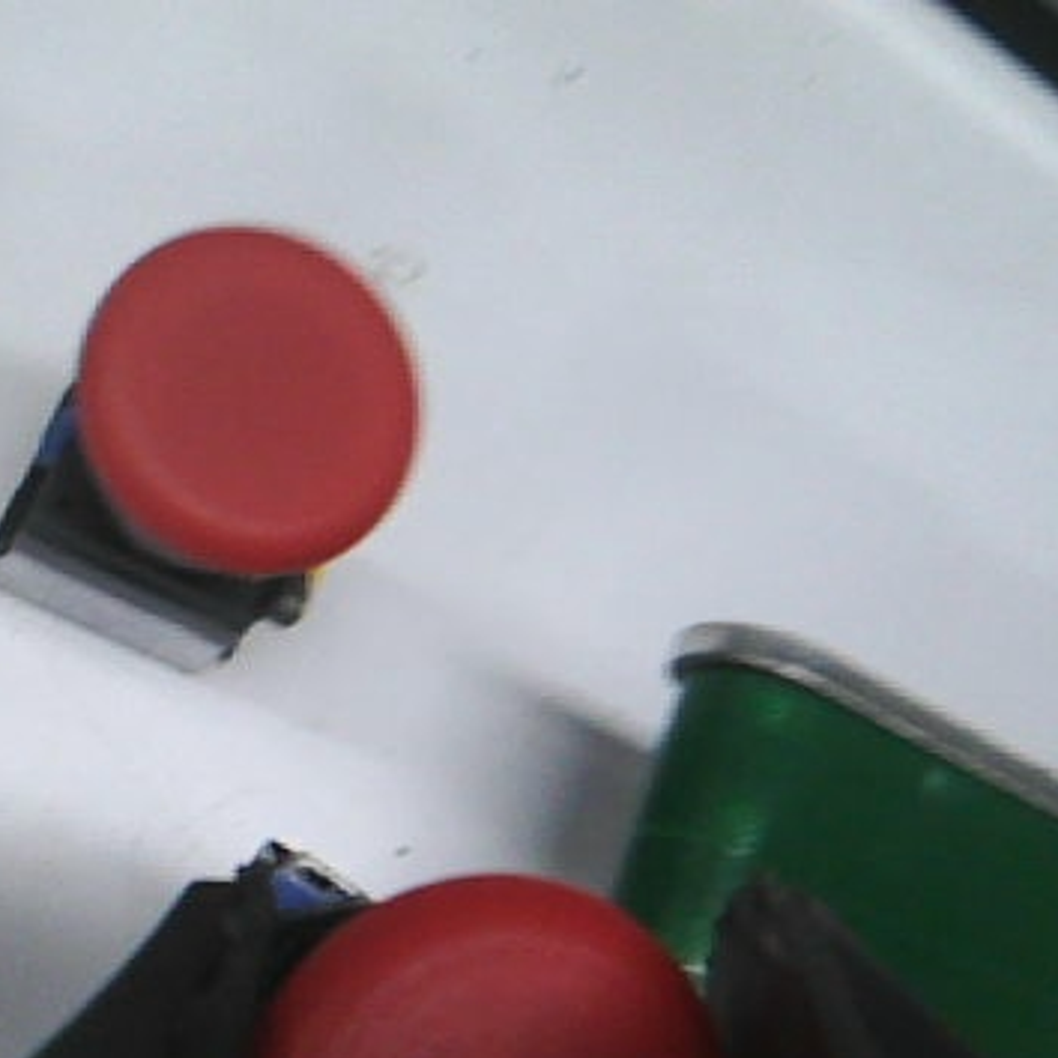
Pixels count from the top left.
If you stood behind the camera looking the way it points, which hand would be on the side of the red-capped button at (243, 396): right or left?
left
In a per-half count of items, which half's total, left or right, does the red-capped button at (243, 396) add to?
left
